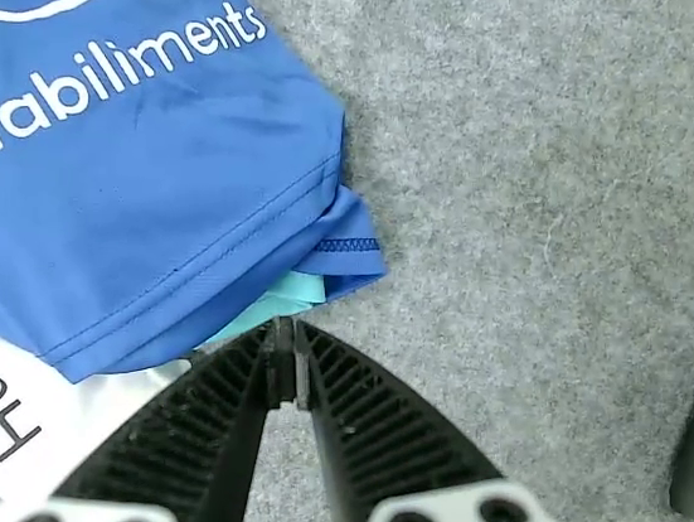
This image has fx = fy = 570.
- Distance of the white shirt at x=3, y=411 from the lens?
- The camera is 0.223 m from the white shirt at x=3, y=411.
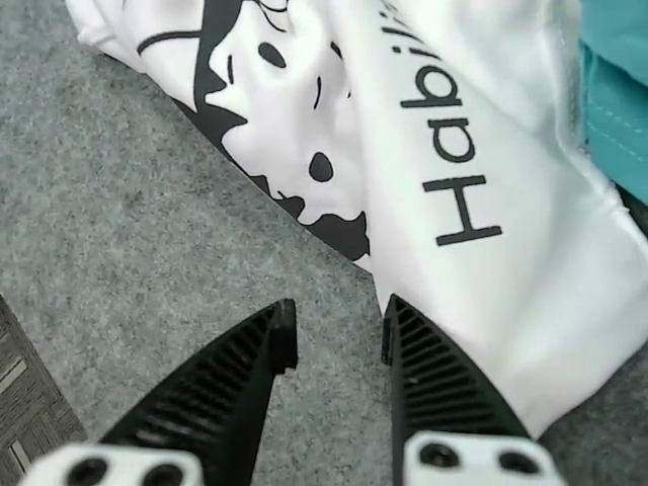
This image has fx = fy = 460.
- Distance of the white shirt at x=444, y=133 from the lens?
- The camera is 0.116 m from the white shirt at x=444, y=133.
